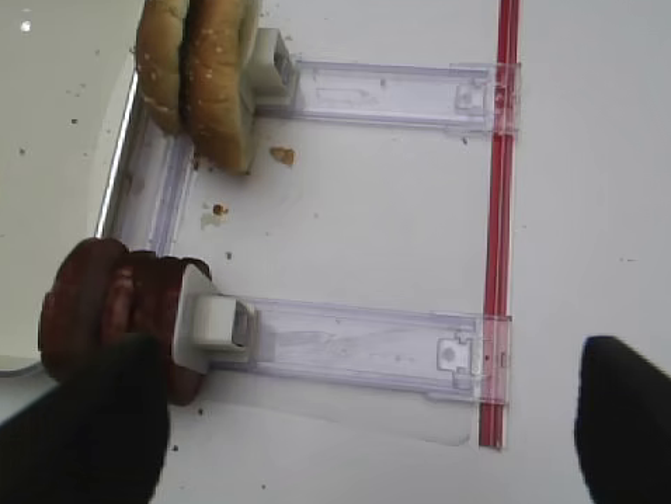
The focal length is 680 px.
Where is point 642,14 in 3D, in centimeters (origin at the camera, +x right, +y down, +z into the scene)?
(16.2, -12.5, 34.8)

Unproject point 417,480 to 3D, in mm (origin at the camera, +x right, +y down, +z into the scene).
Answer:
(35, 97, 301)

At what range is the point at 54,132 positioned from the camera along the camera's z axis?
367 millimetres

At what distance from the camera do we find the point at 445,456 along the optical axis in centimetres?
30.2

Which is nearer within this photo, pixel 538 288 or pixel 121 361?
pixel 121 361

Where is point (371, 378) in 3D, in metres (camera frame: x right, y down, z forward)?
(0.016, 0.057, 0.315)

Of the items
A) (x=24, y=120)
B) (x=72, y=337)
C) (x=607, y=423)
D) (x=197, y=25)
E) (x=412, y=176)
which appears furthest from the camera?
(x=24, y=120)

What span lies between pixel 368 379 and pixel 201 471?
0.270ft

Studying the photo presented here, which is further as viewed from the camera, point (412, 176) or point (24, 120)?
point (24, 120)

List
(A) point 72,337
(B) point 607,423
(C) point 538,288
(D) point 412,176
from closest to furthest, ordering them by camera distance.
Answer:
1. (B) point 607,423
2. (A) point 72,337
3. (C) point 538,288
4. (D) point 412,176

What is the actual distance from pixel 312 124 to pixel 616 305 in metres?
0.172

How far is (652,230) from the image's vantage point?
0.317 meters

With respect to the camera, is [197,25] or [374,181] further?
[374,181]

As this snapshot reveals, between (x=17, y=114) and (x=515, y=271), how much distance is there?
0.272 m

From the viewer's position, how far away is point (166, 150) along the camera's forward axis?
0.358m

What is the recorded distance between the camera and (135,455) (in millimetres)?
111

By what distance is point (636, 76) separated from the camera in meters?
0.339

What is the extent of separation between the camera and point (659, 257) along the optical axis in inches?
12.32

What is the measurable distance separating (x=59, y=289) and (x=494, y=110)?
0.217 m

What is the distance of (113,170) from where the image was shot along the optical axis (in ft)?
1.099

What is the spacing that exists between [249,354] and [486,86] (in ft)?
0.586

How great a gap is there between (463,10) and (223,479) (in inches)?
10.33

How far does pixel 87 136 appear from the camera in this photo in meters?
0.364
